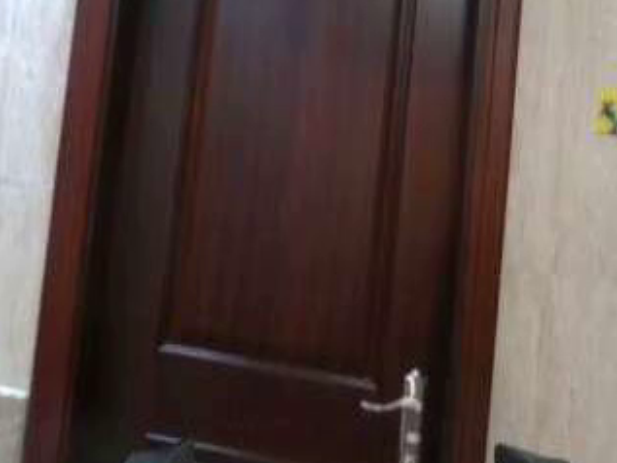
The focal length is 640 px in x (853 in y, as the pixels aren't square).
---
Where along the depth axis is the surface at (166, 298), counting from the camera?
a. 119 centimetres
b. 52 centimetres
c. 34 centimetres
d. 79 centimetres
a.
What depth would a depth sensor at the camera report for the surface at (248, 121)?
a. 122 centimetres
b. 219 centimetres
a.
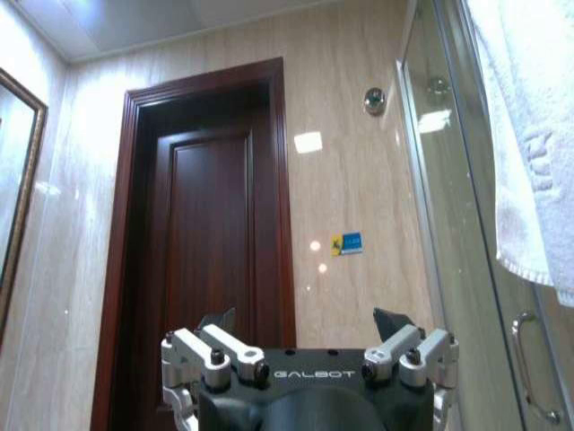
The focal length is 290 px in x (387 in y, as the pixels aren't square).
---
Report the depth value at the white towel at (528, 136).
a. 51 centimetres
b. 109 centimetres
a.
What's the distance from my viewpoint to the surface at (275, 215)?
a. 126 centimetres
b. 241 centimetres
a.
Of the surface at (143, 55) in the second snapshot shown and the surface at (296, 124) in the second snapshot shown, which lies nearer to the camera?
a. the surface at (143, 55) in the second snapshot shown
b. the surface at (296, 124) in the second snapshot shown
b.
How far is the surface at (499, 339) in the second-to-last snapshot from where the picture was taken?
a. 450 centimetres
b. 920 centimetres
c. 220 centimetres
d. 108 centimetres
d.
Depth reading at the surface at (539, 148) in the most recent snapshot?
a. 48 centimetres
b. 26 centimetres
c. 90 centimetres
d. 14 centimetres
a.
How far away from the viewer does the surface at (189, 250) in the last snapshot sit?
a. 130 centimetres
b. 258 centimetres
a.
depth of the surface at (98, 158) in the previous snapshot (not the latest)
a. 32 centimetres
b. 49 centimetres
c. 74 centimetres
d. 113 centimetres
d.
